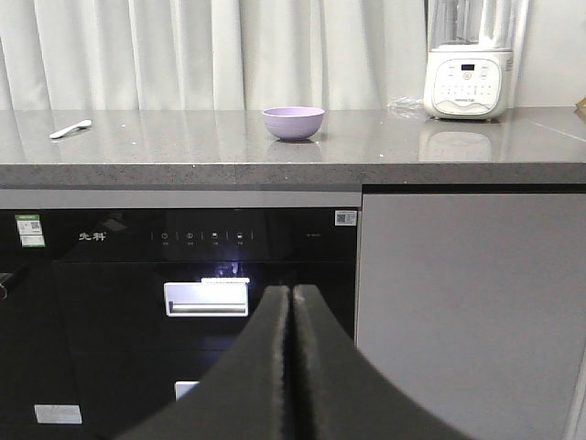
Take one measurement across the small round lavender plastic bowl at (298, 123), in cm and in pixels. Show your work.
Physical size ≈ 11.6 cm
Opposite edges: (265, 123), (320, 123)
Size in the image = 320 - 265 = 55 px
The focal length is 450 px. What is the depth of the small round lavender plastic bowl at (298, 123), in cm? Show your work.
Distance = focal length · physical size / size in the image = 450 · 11.6 / 55 = 94.9 cm
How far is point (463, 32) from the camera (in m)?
1.183
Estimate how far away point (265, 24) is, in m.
1.341
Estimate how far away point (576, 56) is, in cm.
131.5
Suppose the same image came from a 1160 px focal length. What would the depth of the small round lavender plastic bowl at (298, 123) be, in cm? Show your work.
Distance = focal length · physical size / size in the image = 1160 · 11.6 / 55 = 244.7 cm
